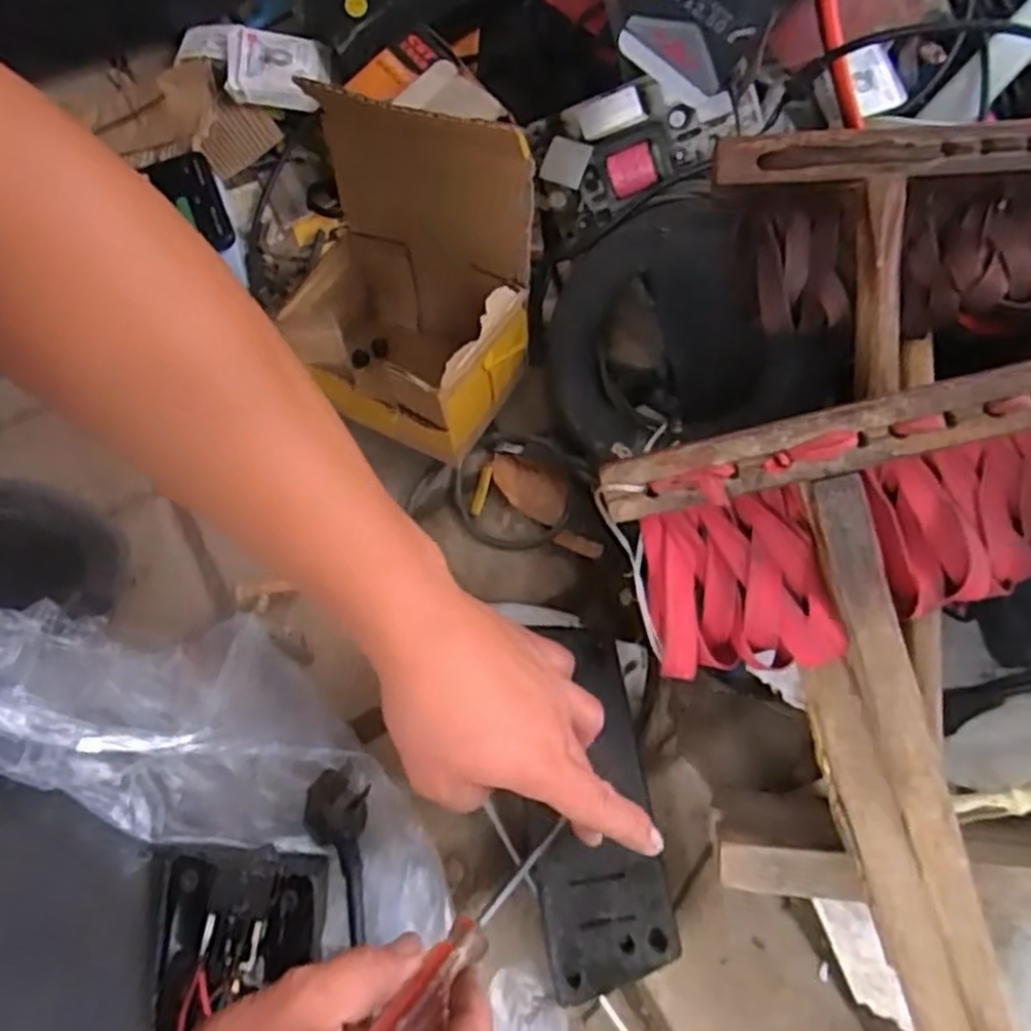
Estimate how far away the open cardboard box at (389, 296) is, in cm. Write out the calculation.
Opposite edges: (404, 105), (406, 448)
Real span ≈ 20.3 cm
Span in pixels = sqrt((406 - 404)^2 + (448 - 105)^2) = 343 px
Focal length ≈ 800 px
Depth = focal length * real span / span in pixels = 800 * 20.3 / 343 = 47.3 cm
